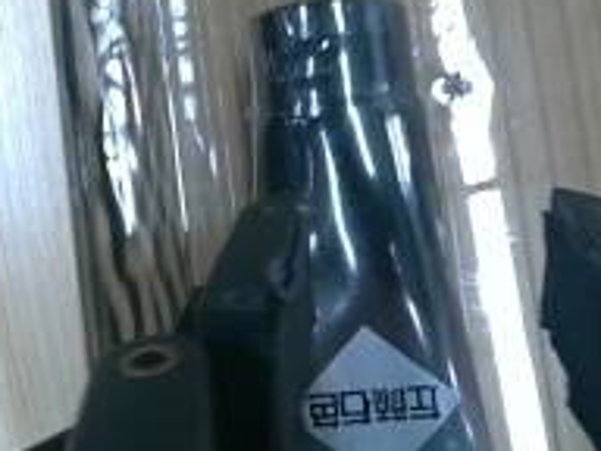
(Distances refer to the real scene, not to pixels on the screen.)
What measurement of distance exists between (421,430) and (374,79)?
7.9 centimetres

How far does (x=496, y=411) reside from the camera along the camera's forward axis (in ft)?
0.582

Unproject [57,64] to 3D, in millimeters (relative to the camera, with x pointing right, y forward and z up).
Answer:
(-64, 188, 43)

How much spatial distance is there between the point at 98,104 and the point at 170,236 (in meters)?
0.040

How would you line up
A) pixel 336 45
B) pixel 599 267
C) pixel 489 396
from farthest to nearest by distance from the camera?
pixel 489 396, pixel 336 45, pixel 599 267

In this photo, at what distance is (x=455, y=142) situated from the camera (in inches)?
7.13

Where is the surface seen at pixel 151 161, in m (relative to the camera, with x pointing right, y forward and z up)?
(-0.039, 0.185, 0.017)

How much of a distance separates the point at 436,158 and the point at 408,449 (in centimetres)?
7.5

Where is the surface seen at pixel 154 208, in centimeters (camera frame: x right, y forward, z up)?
(-3.8, 18.5, 0.5)

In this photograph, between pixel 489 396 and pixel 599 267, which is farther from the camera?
pixel 489 396

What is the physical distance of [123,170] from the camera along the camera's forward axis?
0.609ft

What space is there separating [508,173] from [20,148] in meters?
0.131

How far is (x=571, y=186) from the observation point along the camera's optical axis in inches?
7.03

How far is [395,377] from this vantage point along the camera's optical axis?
0.493 ft

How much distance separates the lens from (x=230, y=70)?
0.607ft

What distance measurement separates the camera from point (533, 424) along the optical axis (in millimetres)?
177

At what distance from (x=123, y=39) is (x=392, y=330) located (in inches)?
4.21

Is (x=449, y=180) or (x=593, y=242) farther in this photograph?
(x=449, y=180)

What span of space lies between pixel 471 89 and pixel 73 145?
4.24 inches

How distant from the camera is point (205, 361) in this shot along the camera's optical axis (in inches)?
2.89

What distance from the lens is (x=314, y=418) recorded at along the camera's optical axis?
6.13 inches

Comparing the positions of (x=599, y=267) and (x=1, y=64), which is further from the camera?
(x=1, y=64)

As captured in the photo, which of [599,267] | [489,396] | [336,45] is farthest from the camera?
[489,396]
